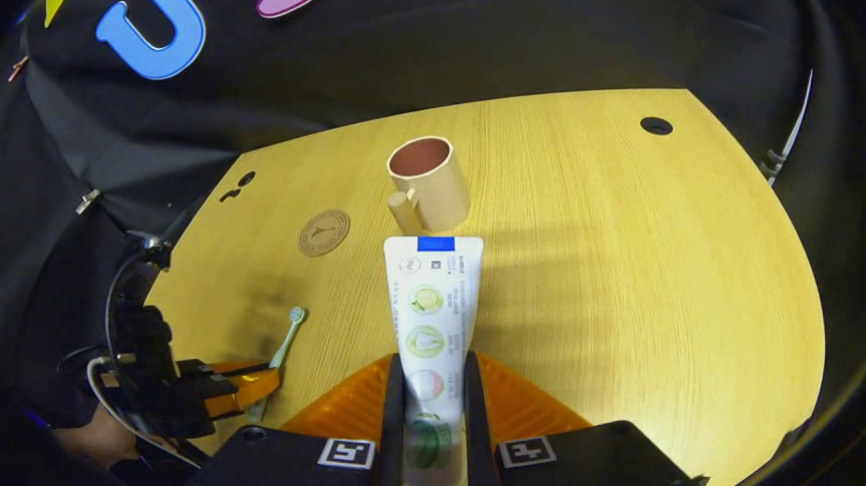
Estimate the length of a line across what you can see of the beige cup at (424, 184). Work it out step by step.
Physical span: about 7.8 cm
Endpoints: (397, 189), (464, 179)
Span in the image = sqrt((464 - 397)^2 + (189 - 179)^2) = 68 px
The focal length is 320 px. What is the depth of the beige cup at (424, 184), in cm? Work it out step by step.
Distance = focal length * physical span / span in the image = 320 * 7.8 / 68 = 36.7 cm
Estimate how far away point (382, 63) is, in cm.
51.1
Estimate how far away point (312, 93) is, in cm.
57.9
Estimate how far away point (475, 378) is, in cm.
11.6
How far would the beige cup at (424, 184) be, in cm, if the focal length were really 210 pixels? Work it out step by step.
Distance = focal length * physical span / span in the image = 210 * 7.8 / 68 = 24.1 cm
